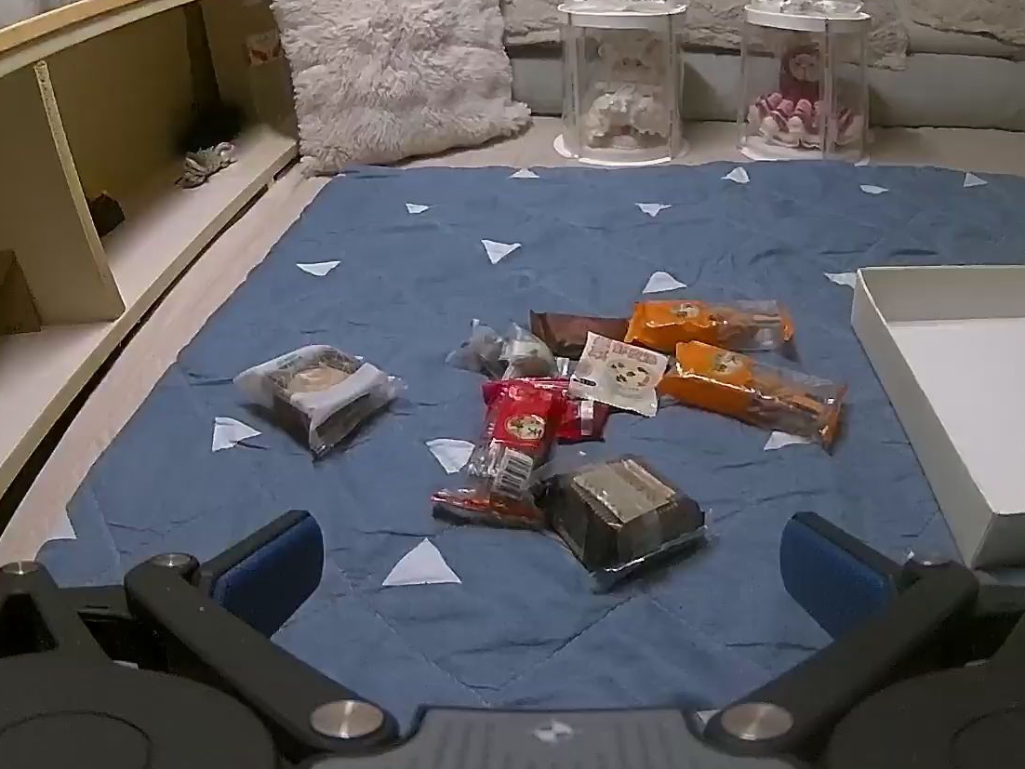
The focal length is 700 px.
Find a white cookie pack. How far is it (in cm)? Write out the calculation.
Pixel: (619, 371)
Edges: (577, 363), (657, 387)
Span in pixels = √((657 − 577)² + (387 − 363)²) = 84 px
Real span ≈ 6.0 cm
Depth = focal length × real span ÷ span in pixels = 700 × 6.0 ÷ 84 = 50.0 cm
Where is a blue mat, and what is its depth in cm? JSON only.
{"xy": [647, 236], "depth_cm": 69.7}
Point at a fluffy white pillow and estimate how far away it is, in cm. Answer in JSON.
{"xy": [396, 41], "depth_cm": 84.0}
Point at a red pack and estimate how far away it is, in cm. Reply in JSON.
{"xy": [517, 431], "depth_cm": 41.6}
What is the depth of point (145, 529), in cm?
35.9
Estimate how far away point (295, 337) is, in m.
0.539
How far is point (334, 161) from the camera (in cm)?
86.5
